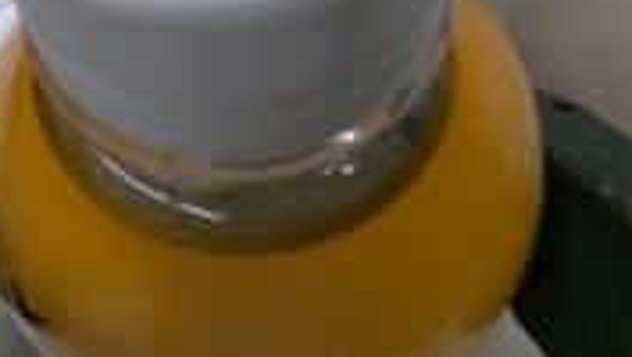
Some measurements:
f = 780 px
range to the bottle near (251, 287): 2.5 inches
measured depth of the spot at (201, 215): 2.4 inches
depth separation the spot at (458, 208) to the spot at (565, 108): 1.0 inches
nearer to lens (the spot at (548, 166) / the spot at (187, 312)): the spot at (187, 312)
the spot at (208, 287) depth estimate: 2.5 inches
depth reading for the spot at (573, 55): 6.5 inches
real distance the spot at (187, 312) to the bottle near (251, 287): 0.2 inches
